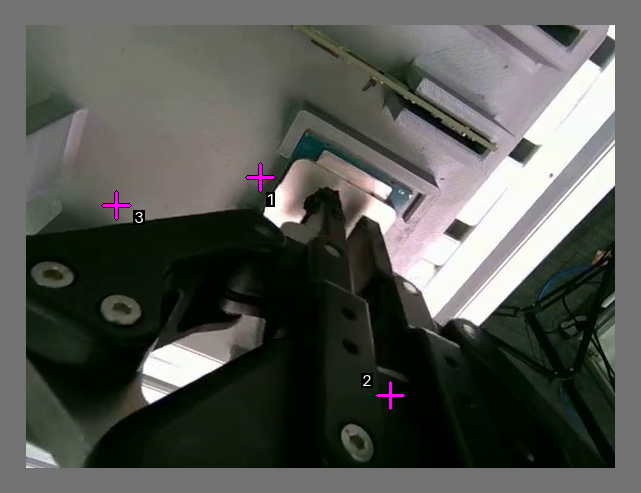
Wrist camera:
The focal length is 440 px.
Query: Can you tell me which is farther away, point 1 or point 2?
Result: point 1
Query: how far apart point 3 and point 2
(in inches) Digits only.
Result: 5.6
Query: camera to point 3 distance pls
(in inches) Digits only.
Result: 7.0
